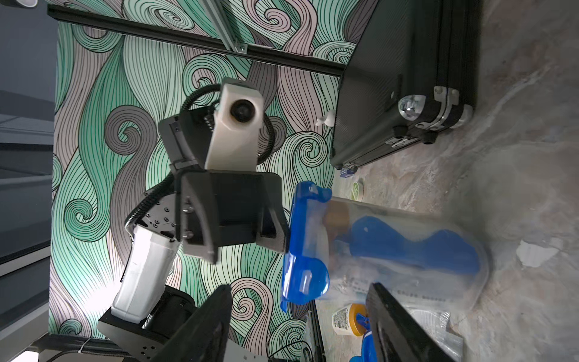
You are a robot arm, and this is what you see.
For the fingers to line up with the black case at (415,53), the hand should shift 109 millimeters right.
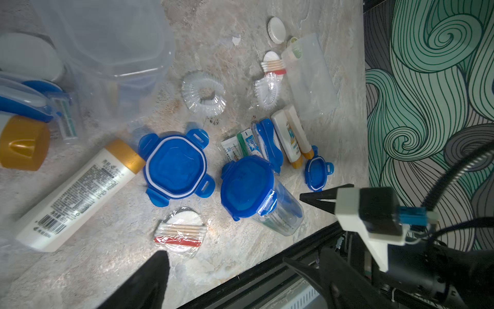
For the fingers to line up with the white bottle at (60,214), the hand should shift 181 millimeters left.
